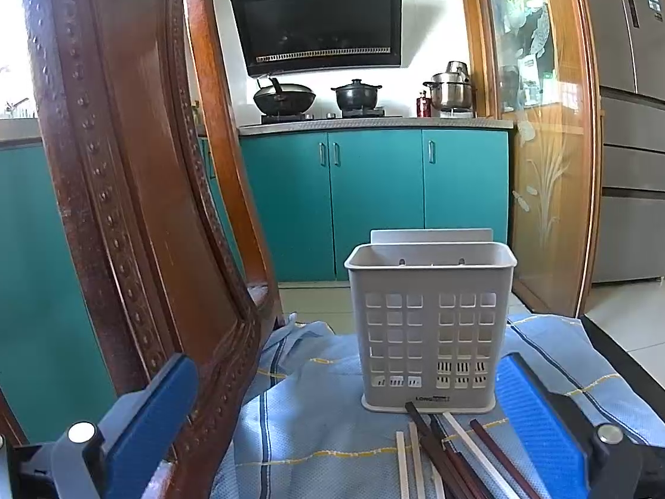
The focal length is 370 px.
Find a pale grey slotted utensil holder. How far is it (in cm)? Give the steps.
Location: (430, 329)
Endpoints: (354, 322), (507, 322)
Apparent span = 507 − 354 = 153 px
Physical span ≈ 13.2 cm
Depth = focal length × physical span / apparent span = 370 × 13.2 / 153 = 31.9 cm
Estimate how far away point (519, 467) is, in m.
0.241
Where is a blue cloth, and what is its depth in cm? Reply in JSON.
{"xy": [314, 496], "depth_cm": 23.5}
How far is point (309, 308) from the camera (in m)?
1.529
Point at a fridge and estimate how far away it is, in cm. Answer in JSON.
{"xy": [636, 138], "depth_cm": 129.8}
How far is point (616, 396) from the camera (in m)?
0.284
